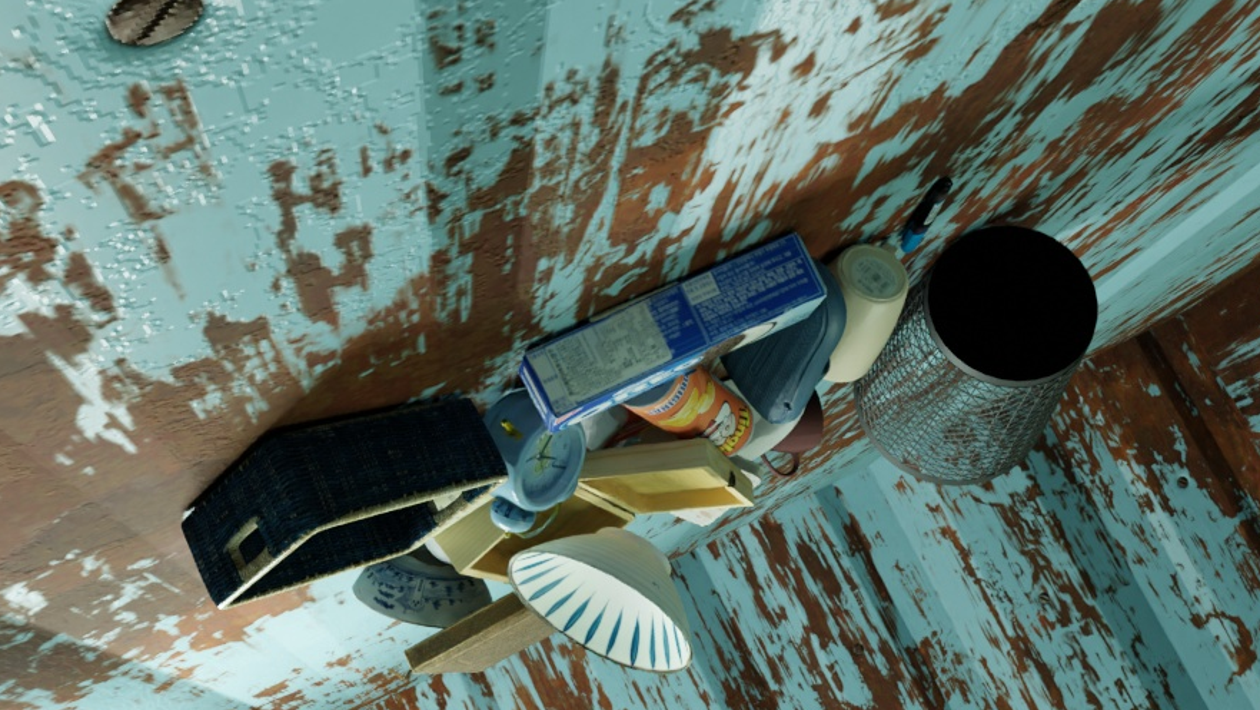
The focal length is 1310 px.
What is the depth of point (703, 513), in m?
1.398
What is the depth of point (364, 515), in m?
0.896
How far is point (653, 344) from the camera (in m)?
0.931
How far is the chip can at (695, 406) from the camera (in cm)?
110.3
